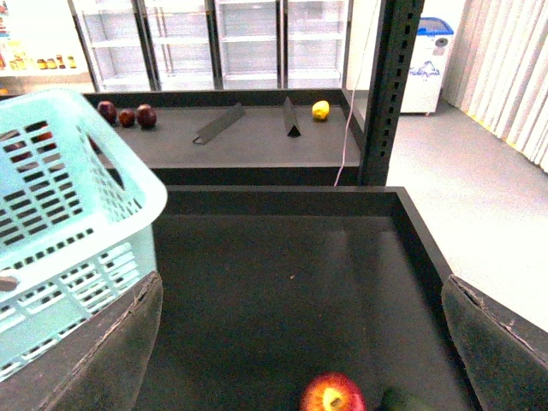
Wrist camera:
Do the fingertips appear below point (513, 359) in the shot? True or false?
False
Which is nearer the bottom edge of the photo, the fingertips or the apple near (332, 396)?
The apple near (332, 396)
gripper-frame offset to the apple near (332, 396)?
Right: 6.1cm, down: 32.2cm and forward: 16.1cm
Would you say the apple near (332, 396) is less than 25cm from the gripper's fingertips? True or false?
False
